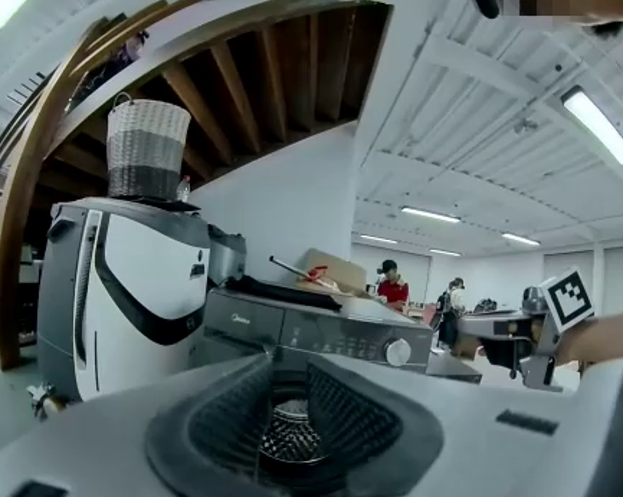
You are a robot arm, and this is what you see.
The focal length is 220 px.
Which of the spot at 311,282 or the white-and-black appliance seen at 128,290 is the shorter distance from the camera?
the white-and-black appliance seen at 128,290

How much is the distance from the woven basket seen at 147,150 to the white-and-black appliance seen at 128,290?
0.58 metres

Need to know the nearer one: the woven basket seen at 147,150 or the spot at 315,239.
the woven basket seen at 147,150

Is the spot at 301,200 nearer the camera than the spot at 363,188 is?
yes

